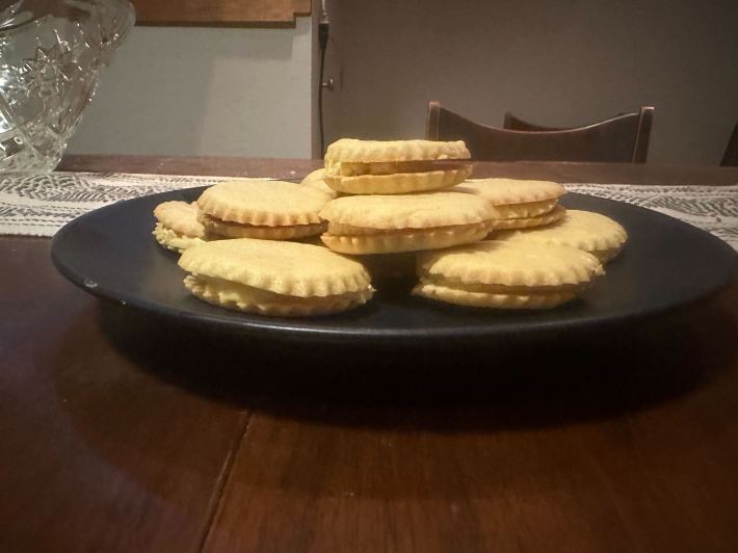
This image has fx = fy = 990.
> Please, the length of the sandwich cookie at column 506, row 275, in cm? Round it. Number only.
7
> How long is the round shortbread cookie at column 277, row 267 from one end to the other, in cm? Round it. Number only.
7
> what is distance of the round shortbread cookie at column 277, row 267 to the camera
I need it in cm. Round it. Number only.
35
> Please compute the straight-line distance between the sandwich cookie at column 506, row 275 and the round shortbread cookie at column 277, row 267. I need it in cm. Round it. Number only.
8
